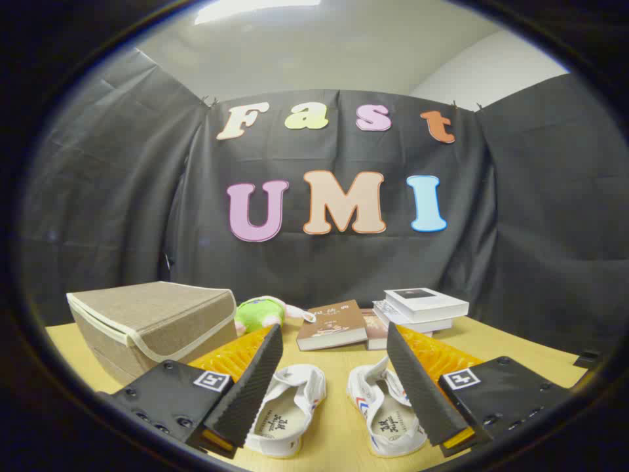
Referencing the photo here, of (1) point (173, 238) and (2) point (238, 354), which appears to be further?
(1) point (173, 238)

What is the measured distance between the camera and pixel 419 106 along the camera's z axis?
96.0cm

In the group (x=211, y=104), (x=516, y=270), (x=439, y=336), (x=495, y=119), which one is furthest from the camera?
(x=211, y=104)

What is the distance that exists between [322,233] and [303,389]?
777mm

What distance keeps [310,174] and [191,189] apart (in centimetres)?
65.2

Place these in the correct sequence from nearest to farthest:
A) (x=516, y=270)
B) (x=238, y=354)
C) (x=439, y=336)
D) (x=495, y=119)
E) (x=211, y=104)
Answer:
(x=238, y=354) < (x=439, y=336) < (x=516, y=270) < (x=495, y=119) < (x=211, y=104)

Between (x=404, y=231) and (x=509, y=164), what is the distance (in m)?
0.768

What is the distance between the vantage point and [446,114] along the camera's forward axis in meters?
0.938

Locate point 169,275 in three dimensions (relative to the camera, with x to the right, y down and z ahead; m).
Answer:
(-0.836, 0.238, 1.002)

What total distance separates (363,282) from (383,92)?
1.267 meters

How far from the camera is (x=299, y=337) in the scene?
0.444 metres

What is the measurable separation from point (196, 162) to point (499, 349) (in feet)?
5.053

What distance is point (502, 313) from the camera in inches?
26.25

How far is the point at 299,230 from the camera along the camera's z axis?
95.5 centimetres

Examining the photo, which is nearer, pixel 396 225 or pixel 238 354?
pixel 238 354

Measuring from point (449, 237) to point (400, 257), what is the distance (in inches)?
10.69

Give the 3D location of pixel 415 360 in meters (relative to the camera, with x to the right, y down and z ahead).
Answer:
(0.047, 0.069, 0.078)

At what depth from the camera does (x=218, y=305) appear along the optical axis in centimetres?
32.2

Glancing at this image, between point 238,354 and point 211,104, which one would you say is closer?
point 238,354

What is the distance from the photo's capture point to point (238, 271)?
0.962 m

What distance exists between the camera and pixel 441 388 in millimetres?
52

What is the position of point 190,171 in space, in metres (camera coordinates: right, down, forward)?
(-0.709, -0.417, 1.015)

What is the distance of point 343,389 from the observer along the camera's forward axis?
27.8 centimetres
